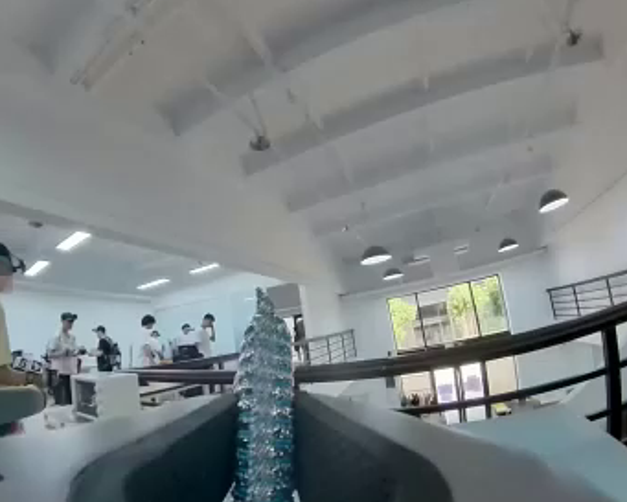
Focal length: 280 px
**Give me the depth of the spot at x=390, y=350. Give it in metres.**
About 6.450 m.

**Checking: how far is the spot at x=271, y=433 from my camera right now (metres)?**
About 0.087 m.

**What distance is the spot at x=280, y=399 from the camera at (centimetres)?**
About 9.3 cm.

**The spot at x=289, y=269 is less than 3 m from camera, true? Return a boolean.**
False

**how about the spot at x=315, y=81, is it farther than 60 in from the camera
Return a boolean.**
True

